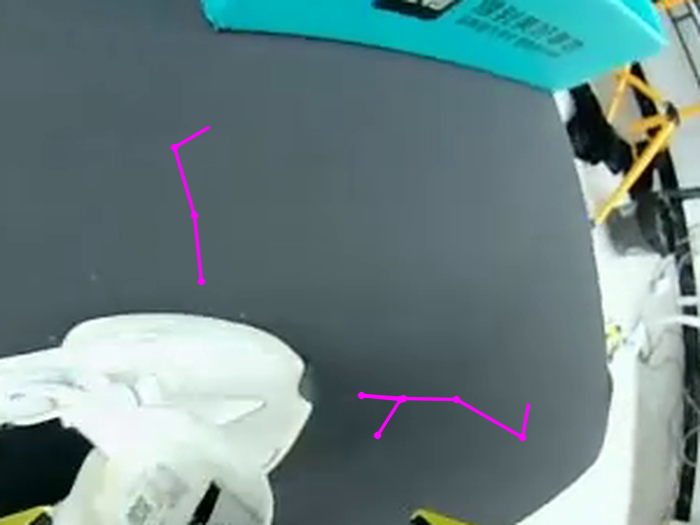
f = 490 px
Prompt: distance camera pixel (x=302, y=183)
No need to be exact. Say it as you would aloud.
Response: three hundred eleven millimetres

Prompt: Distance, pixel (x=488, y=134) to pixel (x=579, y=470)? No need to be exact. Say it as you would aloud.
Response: three hundred forty-four millimetres

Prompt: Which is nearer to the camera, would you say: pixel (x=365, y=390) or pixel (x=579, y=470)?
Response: pixel (x=365, y=390)

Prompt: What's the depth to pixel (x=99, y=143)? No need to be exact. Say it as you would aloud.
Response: two hundred forty-six millimetres

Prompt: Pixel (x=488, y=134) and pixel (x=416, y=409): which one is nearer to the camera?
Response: pixel (x=416, y=409)

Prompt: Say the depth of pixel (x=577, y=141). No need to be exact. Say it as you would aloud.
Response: one thousand nine hundred fifty-seven millimetres

